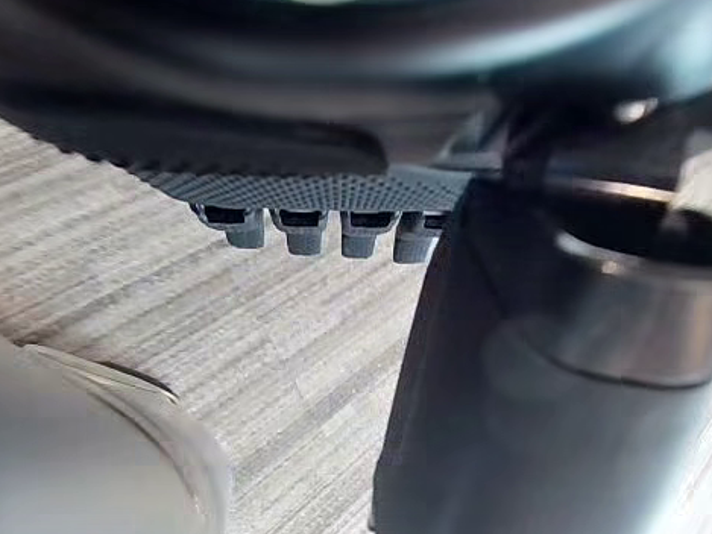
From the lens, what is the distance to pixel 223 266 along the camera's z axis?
57.9 cm

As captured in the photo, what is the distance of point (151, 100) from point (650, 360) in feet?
0.169

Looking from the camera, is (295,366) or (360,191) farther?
(295,366)

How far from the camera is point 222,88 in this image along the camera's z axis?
4.4 cm

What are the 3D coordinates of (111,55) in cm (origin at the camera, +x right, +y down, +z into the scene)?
(-2.2, -1.9, 4.3)

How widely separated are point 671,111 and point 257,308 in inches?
22.77

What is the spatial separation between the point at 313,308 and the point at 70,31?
23.67 inches

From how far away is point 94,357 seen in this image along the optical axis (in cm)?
49.8

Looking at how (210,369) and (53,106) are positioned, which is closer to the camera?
(53,106)

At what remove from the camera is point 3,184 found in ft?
1.574

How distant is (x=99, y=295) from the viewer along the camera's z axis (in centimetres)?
50.6

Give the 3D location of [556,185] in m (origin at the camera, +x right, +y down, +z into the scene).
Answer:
(0.018, -0.007, 0.043)

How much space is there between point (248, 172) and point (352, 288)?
619 mm

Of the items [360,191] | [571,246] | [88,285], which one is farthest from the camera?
[88,285]

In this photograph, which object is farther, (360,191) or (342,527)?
(342,527)

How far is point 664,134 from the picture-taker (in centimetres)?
4.3

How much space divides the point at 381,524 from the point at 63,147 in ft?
0.206

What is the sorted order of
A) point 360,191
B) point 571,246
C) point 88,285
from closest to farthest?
point 571,246
point 360,191
point 88,285

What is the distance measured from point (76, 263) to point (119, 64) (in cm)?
53.9

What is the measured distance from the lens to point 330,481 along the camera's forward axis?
62.3 centimetres

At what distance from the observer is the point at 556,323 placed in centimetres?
4.0

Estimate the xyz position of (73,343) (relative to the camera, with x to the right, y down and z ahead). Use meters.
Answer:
(-0.311, 0.085, 0.490)

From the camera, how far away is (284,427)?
59.7 centimetres
